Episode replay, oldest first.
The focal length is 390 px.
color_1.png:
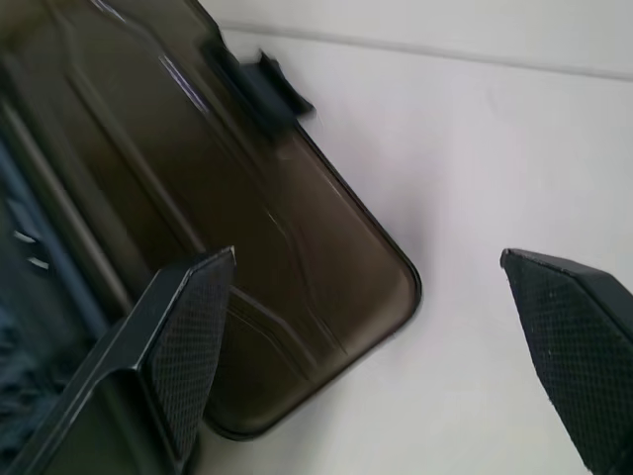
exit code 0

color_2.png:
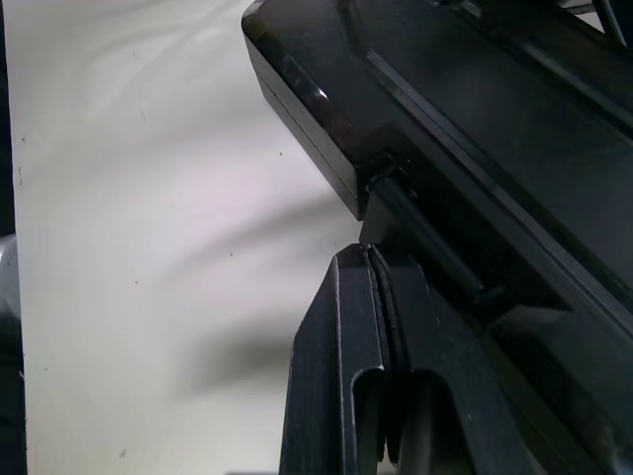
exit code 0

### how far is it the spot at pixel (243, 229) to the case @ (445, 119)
63 millimetres

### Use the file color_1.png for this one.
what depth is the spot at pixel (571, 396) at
72 millimetres

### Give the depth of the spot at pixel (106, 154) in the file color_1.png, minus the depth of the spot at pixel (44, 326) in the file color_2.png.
29 millimetres

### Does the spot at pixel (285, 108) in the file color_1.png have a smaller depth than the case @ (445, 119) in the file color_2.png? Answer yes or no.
No

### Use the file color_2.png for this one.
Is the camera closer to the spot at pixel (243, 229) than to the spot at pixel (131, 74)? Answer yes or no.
Yes

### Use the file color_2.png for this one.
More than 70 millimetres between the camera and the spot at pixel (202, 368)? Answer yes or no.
Yes

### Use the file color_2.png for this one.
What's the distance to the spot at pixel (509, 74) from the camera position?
97 millimetres

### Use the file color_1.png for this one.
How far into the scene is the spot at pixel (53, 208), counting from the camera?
128 millimetres

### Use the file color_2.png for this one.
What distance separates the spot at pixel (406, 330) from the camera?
63 millimetres

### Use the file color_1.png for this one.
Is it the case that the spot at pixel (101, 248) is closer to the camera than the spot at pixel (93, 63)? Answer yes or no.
Yes

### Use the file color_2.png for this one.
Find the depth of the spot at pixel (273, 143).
126 millimetres

